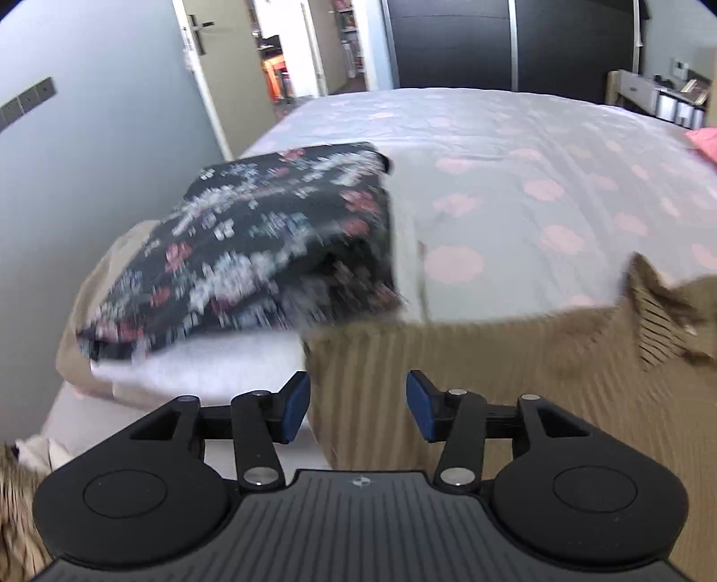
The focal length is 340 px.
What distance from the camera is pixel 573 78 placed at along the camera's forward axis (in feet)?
4.798

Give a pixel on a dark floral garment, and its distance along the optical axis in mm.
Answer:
(269,251), 182 mm

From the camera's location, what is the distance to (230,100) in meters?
1.575

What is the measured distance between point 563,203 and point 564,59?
1.900 m

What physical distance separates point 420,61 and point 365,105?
1.219 meters

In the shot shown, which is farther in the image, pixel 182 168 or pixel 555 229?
pixel 182 168

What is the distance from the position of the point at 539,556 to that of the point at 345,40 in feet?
13.759

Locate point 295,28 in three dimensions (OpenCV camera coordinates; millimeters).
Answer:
(-636, -2631, 2405)

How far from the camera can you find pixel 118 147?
3.285 feet

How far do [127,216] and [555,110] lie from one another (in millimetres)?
1646

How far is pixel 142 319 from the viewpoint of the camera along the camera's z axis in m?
0.182

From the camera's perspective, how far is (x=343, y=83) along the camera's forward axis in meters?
3.223

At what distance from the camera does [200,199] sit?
0.862 feet

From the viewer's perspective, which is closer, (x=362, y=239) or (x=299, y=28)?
(x=362, y=239)

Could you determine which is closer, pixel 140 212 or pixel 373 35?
pixel 140 212

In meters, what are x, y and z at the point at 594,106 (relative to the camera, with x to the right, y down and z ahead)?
(0.898, -0.742, 0.886)

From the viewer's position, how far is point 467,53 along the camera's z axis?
5.248 feet

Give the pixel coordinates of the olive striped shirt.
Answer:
(493, 394)

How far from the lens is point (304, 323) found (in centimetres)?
19.5
